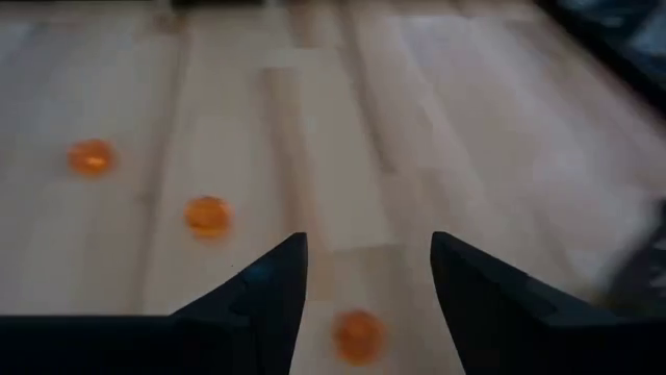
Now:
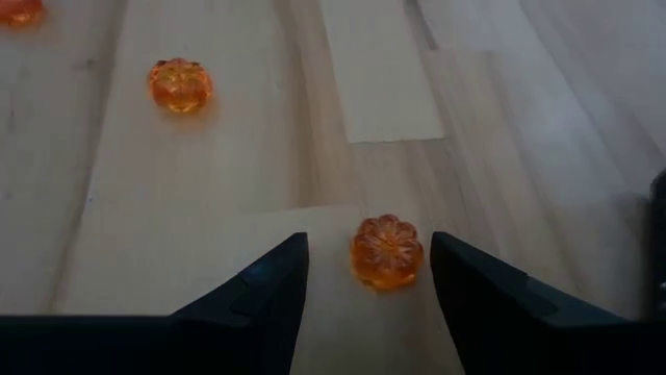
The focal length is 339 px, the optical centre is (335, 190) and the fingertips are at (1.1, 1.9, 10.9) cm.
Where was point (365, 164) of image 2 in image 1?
[341, 268]
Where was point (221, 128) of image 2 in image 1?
[236, 245]
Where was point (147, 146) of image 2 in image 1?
[183, 262]
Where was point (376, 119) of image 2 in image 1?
[347, 231]
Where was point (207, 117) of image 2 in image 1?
[227, 237]
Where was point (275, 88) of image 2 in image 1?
[275, 209]
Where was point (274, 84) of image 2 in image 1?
[275, 207]
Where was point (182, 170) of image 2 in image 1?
[208, 280]
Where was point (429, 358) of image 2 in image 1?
out of view
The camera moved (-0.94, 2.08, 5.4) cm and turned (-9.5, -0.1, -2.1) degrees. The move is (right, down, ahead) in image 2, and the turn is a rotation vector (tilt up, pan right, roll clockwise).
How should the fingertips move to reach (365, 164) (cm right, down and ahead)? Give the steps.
Match in image 1: (341, 268)
Lens distortion: small
Corrected for the turn = (341, 268) rotated by (9.5, 0.1, 2.1) degrees = (340, 211)
Disparity in y = 211 − 164 = 47 px
Pixels from centre = 211 − 190 = 21 px
Depth = (focal length × move down − pixels from centre × move ahead) ÷ disparity = (339 × 2.08 − 21 × 5.4) ÷ 47 = (705.12 − 113.4) ÷ 47 = 591.72 ÷ 47 = 12.6 cm
Right of the camera = (x − centre x) × depth ÷ focal length = (365 − 335) × 12.6 ÷ 339 = 1.1 cm
Down from the camera = (y − centre y) × depth ÷ focal length = (164 − 190) × 12.6 ÷ 339 = -1.0 cm
Offset = (right, down, depth) − fingertips = (1.1, -1.0, 12.6) − (1.1, 1.9, 10.9) = (0.0, -2.9, 1.7) cm
Would closing now pinch that exact spot? no
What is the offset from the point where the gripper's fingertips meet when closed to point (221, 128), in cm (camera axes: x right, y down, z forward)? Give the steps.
Match in image 1: (236, 245)
Lens distortion: small
Corrected for the turn = (236, 245) rotated by (9.5, 0.1, 2.1) degrees = (237, 185)
Disparity in y = 185 − 128 = 57 px
Pixels from centre = 185 − 190 = -5 px
Depth = (focal length × move down − pixels from centre × move ahead) ÷ disparity = (339 × 2.08 − (-5) × 5.4) ÷ 57 = (705.12 − (-27)) ÷ 57 = 732.12 ÷ 57 = 12.8 cm
Right of the camera = (x − centre x) × depth ÷ focal length = (221 − 335) × 12.8 ÷ 339 = -4.3 cm
Down from the camera = (y − centre y) × depth ÷ focal length = (128 − 190) × 12.8 ÷ 339 = -2.3 cm
Offset = (right, down, depth) − fingertips = (-4.3, -2.3, 12.8) − (1.1, 1.9, 10.9) = (-5.4, -4.2, 1.9) cm
Would closing now pinch that exact spot? no
